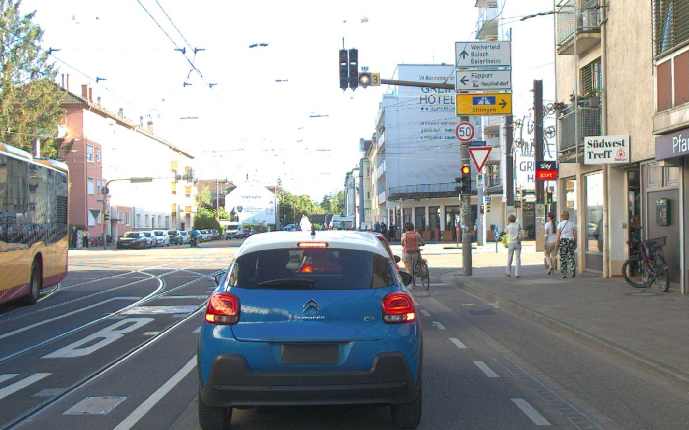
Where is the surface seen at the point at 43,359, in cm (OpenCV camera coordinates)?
(-353, 163, 942)

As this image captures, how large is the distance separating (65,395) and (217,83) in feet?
53.5

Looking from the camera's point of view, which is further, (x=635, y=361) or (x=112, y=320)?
(x=112, y=320)

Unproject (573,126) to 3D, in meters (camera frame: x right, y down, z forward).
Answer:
(5.85, -2.17, 19.57)

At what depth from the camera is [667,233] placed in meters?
15.1

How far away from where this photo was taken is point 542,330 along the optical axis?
11.3 m

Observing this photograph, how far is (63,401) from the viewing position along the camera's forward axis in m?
7.02

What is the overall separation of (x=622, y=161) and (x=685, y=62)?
4255 mm

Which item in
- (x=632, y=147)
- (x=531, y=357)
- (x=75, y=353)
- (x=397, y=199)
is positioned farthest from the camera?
(x=397, y=199)

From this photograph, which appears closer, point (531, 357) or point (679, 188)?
point (531, 357)

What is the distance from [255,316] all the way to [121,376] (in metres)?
3.23

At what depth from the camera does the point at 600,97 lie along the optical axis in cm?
1872

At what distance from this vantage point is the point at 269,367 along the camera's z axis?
5491mm

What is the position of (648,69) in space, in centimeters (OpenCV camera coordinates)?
(647, -295, 1628)

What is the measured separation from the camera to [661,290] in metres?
14.9

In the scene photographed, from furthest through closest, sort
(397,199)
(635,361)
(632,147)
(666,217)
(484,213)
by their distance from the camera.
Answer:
(397,199), (484,213), (632,147), (666,217), (635,361)

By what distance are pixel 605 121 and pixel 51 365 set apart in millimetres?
14215

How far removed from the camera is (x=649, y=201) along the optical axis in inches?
646

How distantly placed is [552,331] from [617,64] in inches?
360

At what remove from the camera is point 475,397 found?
7090 millimetres

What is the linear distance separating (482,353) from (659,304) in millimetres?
4656

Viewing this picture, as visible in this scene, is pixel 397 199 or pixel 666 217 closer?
pixel 666 217

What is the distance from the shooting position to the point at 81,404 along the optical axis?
22.7 feet
